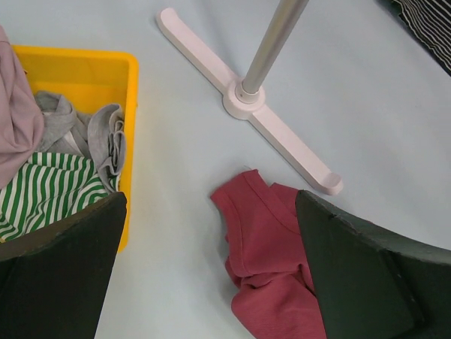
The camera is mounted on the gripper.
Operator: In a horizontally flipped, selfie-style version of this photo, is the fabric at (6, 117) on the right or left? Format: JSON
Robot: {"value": "right"}
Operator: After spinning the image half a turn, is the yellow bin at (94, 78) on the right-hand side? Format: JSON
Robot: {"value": "yes"}
